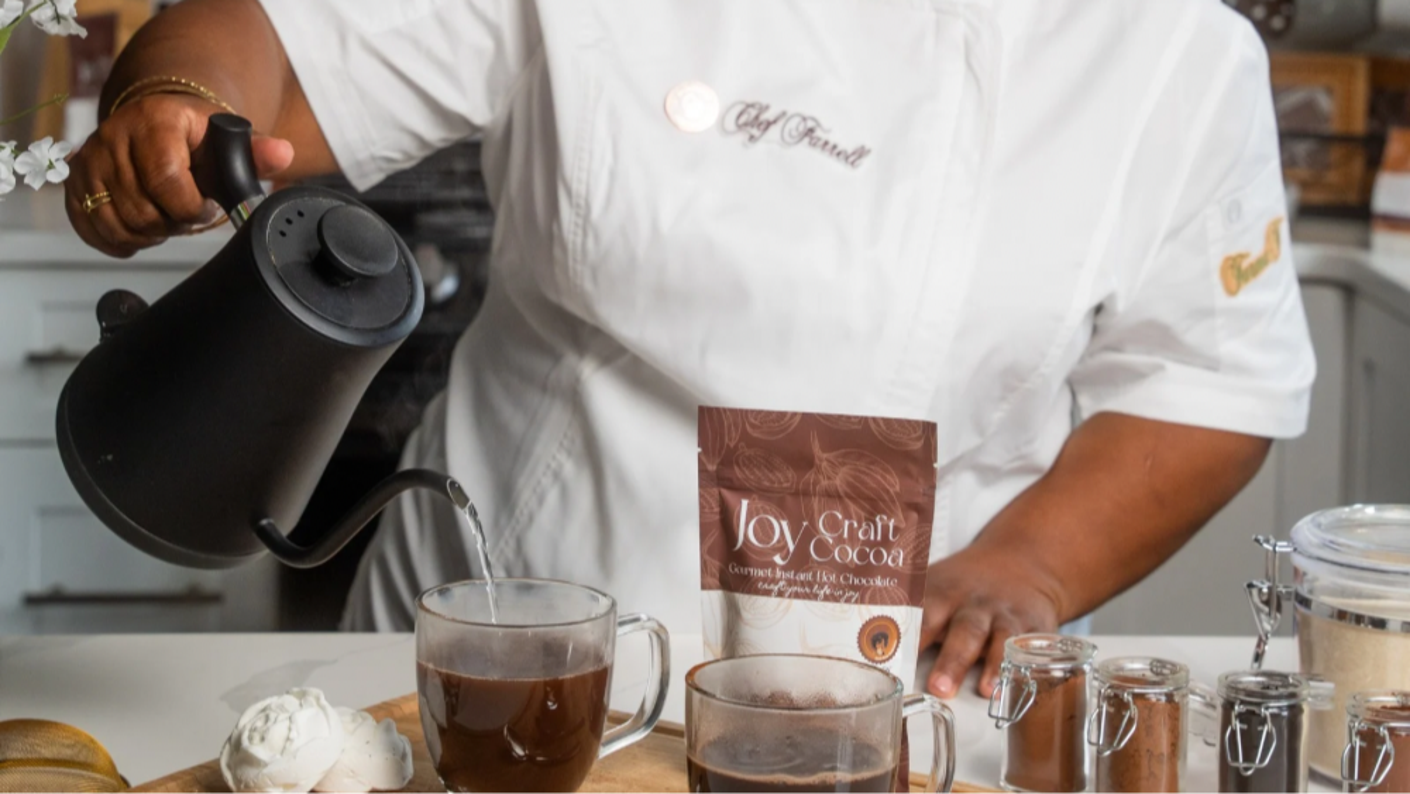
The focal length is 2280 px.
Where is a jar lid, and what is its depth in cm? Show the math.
Location: (1272, 688)
Endpoints: (1220, 686), (1330, 693)
Size in the image = sqrt((1330 - 1220)**2 + (693 - 686)**2) = 110 px
True size ~ 5.2 cm
Distance = focal length * true size / size in the image = 2280 * 5.2 / 110 = 107.8 cm
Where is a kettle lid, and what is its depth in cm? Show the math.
Location: (337, 260)
Endpoints: (261, 205), (418, 318)
Size in the image = sqrt((418 - 261)**2 + (318 - 205)**2) = 193 px
True size ~ 8.8 cm
Distance = focal length * true size / size in the image = 2280 * 8.8 / 193 = 104.0 cm
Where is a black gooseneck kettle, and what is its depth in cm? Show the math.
Location: (244, 377)
Endpoints: (151, 550), (337, 195)
Size in the image = sqrt((337 - 151)**2 + (550 - 195)**2) = 401 px
True size ~ 18.6 cm
Distance = focal length * true size / size in the image = 2280 * 18.6 / 401 = 105.8 cm
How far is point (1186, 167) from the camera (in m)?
1.514
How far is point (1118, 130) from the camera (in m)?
1.485
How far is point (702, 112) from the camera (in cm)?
142.8
